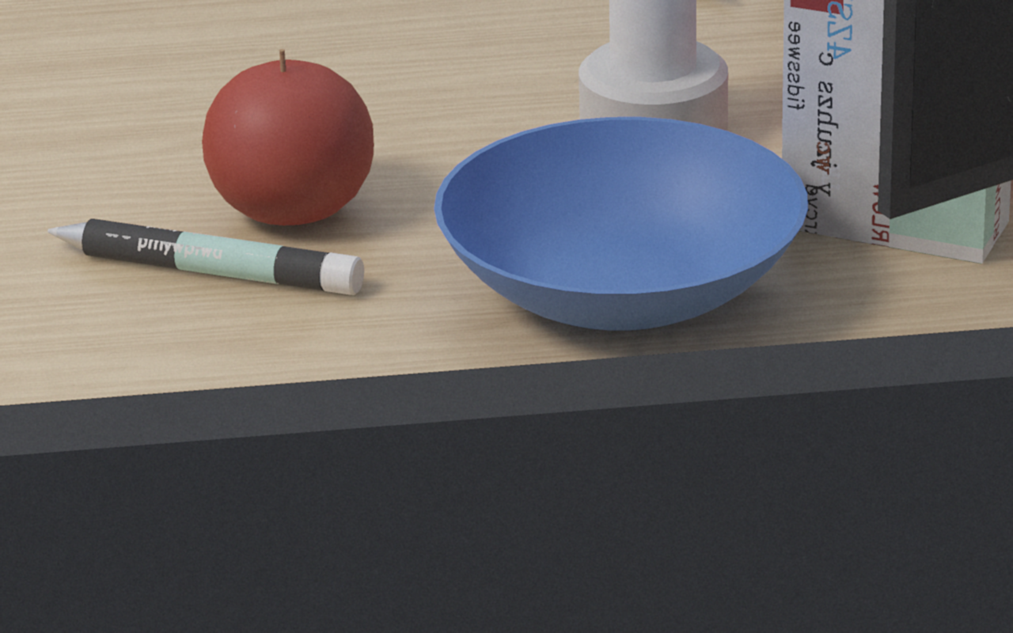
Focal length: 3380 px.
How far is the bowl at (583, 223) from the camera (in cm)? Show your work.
True size ≈ 15.3 cm
Opposite edges: (437, 223), (802, 223)
Size in pixels = 802 - 437 = 365 px
Distance from the camera = focal length * true size / size in pixels = 3380 * 15.3 / 365 = 141.7 cm
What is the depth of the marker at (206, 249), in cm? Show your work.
True size ≈ 1.6 cm
Opposite edges: (203, 272), (208, 235)
Size in pixels = sqrt((208 - 203)^2 + (272 - 235)^2) = 37 px
Distance from the camera = focal length * true size / size in pixels = 3380 * 1.6 / 37 = 146.2 cm
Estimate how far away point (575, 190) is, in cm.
149.5
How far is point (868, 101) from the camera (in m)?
1.445
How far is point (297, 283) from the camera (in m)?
1.455
